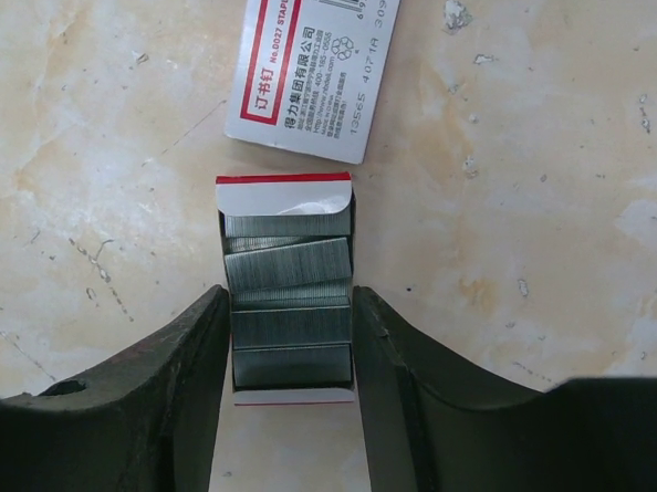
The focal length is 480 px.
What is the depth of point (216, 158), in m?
0.142
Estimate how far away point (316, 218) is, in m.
0.134
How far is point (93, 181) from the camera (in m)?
0.143
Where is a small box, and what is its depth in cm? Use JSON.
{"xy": [323, 4], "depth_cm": 12.2}
